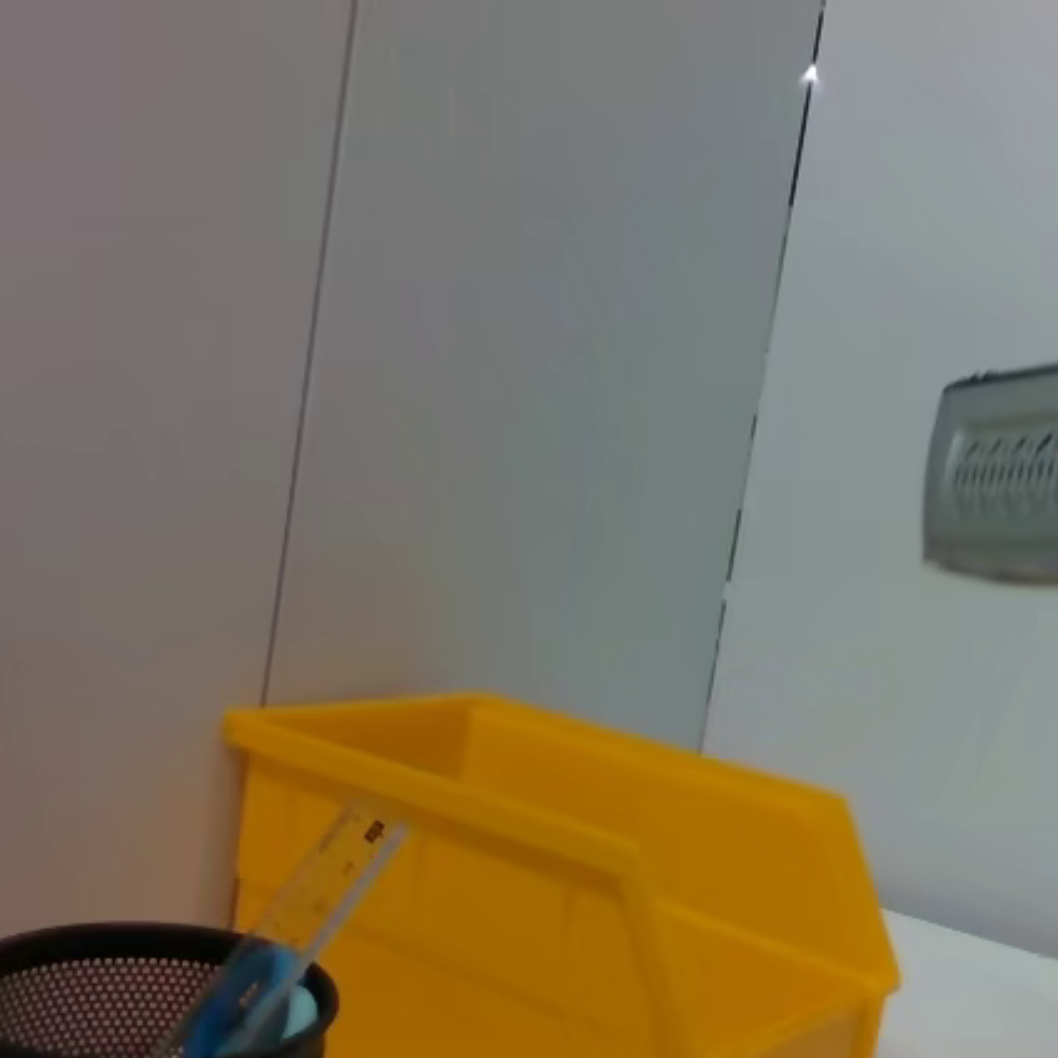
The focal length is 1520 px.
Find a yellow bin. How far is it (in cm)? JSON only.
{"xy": [572, 926], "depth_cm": 46.4}
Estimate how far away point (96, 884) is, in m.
0.501
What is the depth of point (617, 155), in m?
0.704
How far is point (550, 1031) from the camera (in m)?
0.473
